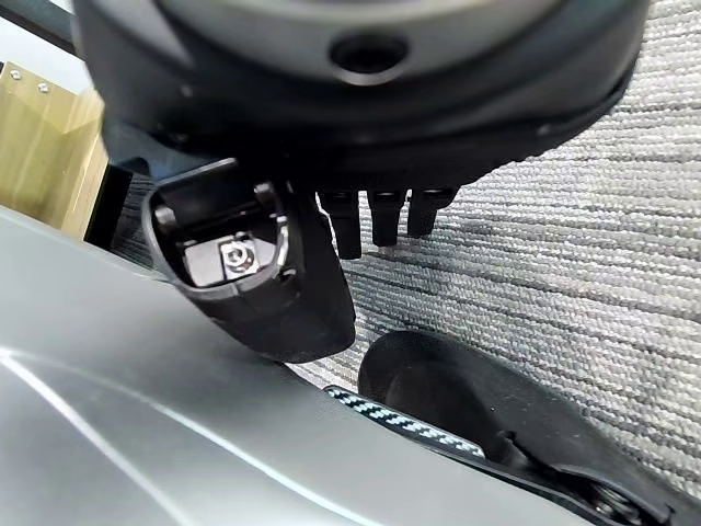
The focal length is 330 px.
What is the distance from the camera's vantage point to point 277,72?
0.161ft

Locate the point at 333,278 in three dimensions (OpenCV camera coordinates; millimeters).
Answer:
(-5, 2, 99)

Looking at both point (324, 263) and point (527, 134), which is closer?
point (527, 134)

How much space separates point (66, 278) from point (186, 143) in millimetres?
55

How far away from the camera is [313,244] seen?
8.7 centimetres

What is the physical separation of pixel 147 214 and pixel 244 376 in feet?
0.15

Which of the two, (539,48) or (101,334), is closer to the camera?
(539,48)

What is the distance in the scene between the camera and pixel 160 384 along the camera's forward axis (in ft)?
0.24

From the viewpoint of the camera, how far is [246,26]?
4.4 centimetres

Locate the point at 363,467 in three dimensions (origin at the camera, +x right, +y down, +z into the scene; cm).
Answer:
(0.3, 4.8, 8.2)

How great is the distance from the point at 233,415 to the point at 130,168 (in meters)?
0.06

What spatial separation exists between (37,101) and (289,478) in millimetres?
592

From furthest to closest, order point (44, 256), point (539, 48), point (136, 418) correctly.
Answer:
1. point (44, 256)
2. point (136, 418)
3. point (539, 48)

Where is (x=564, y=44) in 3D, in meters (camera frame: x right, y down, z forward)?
(0.029, -0.031, 0.045)

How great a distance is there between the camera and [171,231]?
72 millimetres

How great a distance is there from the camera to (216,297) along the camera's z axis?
0.231 ft

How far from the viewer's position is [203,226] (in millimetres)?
73

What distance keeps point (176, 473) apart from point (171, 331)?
0.117 feet

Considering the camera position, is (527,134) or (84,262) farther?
(84,262)

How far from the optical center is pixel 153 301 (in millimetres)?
90

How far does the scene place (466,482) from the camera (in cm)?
8.8

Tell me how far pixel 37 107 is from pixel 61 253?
0.52m

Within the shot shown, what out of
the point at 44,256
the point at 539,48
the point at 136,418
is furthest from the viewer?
the point at 44,256
